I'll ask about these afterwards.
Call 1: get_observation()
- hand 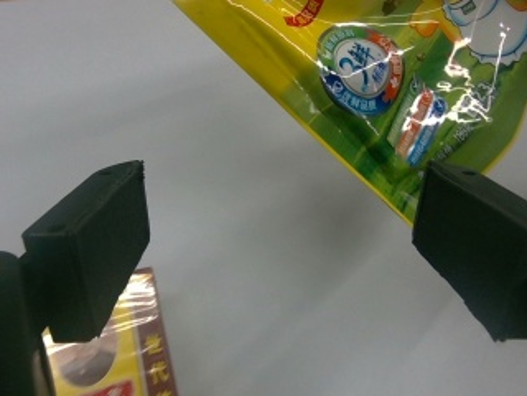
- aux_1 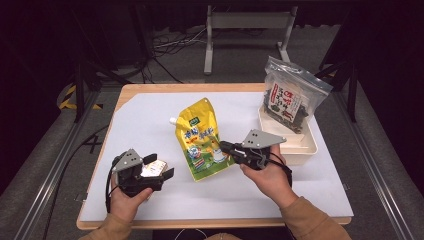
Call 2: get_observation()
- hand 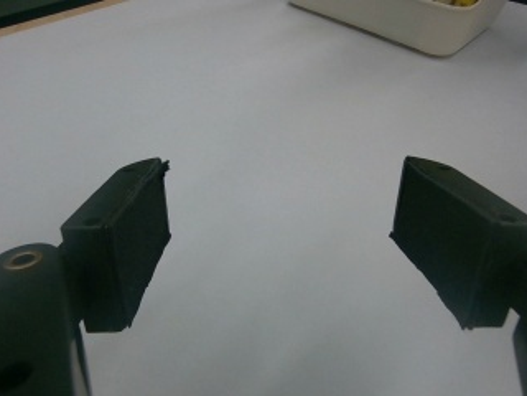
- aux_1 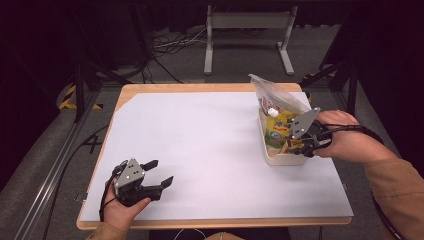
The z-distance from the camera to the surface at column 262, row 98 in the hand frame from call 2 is 11.9 in.
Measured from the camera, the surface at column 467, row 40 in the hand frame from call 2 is 14.0 in away.
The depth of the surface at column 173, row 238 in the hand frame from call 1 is 8.0 in.
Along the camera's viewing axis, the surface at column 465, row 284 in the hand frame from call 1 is 3.4 in out.
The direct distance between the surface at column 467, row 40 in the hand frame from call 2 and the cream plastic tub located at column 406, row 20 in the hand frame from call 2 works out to 2.6 in.
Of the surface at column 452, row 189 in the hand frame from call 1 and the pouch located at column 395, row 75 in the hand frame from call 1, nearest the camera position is the surface at column 452, row 189 in the hand frame from call 1.
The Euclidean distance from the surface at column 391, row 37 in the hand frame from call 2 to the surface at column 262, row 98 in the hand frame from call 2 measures 6.7 in.
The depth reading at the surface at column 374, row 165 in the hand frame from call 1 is 5.9 in.
